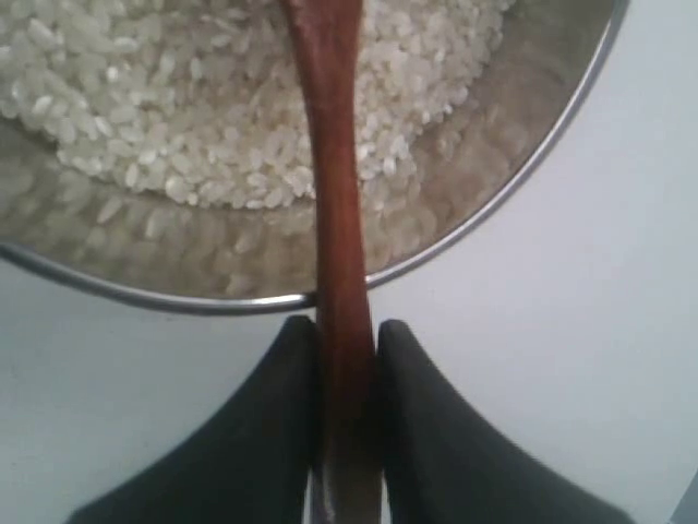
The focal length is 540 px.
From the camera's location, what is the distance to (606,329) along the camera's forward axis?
0.843 feet

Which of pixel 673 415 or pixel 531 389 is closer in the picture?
pixel 531 389

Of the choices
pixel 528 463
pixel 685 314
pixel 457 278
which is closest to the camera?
pixel 528 463

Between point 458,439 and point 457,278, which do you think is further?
point 457,278

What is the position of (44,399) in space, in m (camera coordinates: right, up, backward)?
(-0.086, -0.045, -0.154)

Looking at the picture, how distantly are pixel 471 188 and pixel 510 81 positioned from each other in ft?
0.090

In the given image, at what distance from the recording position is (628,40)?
203 millimetres

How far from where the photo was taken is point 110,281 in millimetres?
90

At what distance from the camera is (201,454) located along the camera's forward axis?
70 mm

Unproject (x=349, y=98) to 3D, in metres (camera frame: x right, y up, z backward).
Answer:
(0.000, 0.026, -0.101)

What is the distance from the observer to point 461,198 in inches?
4.65

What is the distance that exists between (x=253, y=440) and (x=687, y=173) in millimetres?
243

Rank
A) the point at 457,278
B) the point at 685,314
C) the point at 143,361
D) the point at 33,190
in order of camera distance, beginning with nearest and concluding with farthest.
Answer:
the point at 33,190, the point at 143,361, the point at 457,278, the point at 685,314

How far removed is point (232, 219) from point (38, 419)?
95 mm

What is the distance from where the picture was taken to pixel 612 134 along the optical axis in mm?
215

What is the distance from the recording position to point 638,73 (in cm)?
21.0

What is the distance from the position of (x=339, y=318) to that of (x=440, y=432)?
32 mm

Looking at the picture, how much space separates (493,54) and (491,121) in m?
0.017

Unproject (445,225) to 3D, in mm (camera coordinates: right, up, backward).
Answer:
(21, 3, -115)

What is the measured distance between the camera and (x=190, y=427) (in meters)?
0.178

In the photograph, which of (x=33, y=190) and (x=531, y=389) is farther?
(x=531, y=389)

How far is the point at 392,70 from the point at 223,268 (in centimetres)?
5.8

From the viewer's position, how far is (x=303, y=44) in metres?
0.098
